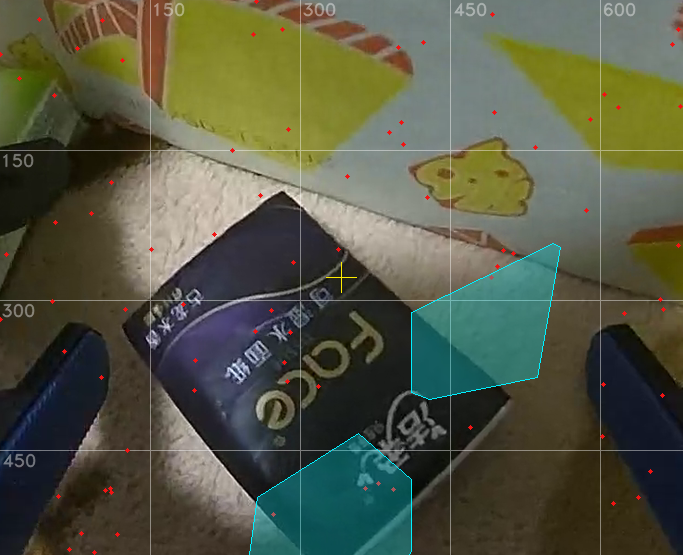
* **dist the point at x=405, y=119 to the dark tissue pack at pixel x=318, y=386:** 50 mm
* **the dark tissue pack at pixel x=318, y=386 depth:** 101 mm
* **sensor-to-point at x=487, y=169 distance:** 101 mm
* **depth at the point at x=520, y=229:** 116 mm
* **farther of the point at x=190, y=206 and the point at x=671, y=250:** the point at x=190, y=206
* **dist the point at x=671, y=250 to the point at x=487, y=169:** 41 mm
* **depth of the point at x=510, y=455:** 112 mm
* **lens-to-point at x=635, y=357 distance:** 95 mm
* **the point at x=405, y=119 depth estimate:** 97 mm
